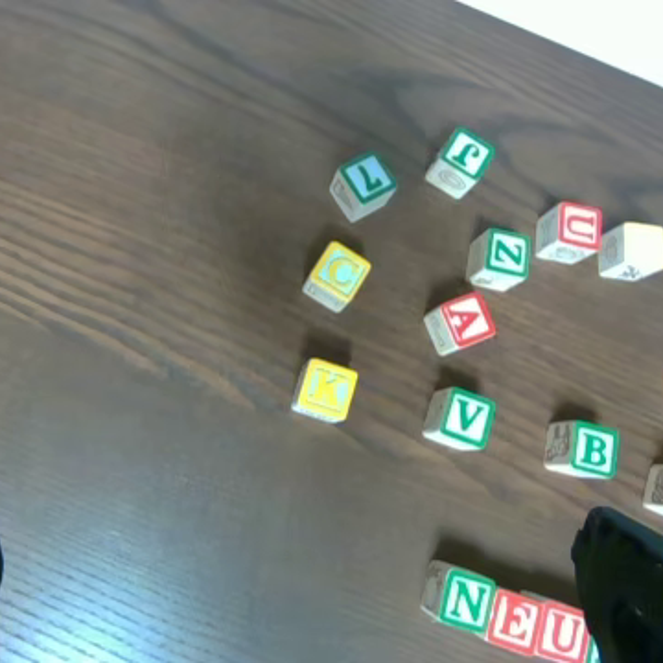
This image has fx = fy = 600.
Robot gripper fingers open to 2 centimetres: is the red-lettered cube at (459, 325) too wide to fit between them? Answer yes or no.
Yes
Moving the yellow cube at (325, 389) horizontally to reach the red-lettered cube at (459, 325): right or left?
Right
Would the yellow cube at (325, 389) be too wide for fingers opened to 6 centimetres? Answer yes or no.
No
